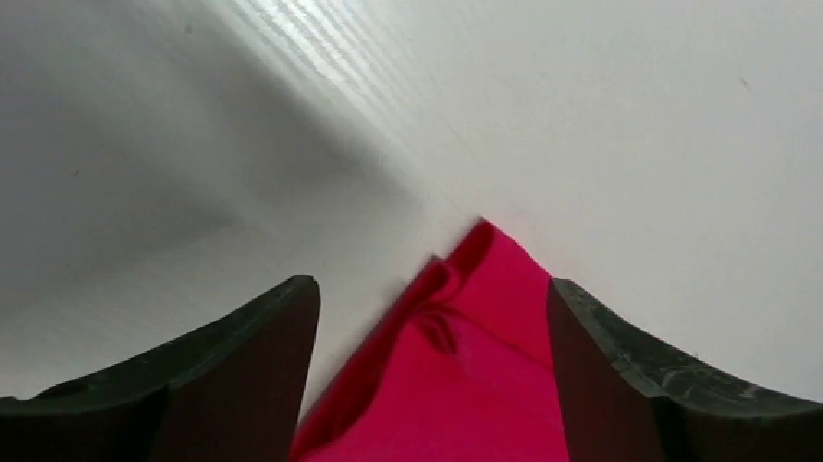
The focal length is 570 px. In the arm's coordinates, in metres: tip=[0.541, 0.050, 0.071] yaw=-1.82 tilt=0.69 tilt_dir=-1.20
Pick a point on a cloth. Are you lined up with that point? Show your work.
Cloth: at (430, 461)
Going straight down, the gripper lands at: (346, 213)
Gap right in the picture ≈ 0.027 m
Gap up in the picture ≈ -0.137 m
Picture right, in the arm's axes = (cos(yaw), sin(yaw)) = (cos(-1.82), sin(-1.82)) = (-0.247, -0.969)
Picture up, in the arm's axes = (-sin(yaw), cos(yaw)) = (0.969, -0.247)
Move = gap right * picture right + gap up * picture up = 0.027 * (-0.247, -0.969) + (-0.137) * (0.969, -0.247) = (-0.139, 0.008) m
Goal = tip + move = (0.541, 0.050) + (-0.139, 0.008) = (0.402, 0.058) m
Length of the move = sqrt((-0.139)^2 + 0.008^2) = 0.139 m
Lined up (within 0.02 m)? 0.139 >= 0.02, so no
